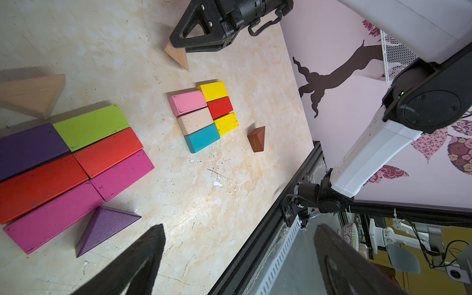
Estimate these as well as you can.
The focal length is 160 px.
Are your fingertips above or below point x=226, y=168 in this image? below
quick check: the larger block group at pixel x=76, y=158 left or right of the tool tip left
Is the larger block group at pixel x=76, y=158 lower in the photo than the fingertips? no
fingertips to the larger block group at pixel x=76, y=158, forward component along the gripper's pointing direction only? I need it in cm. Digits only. 8.1
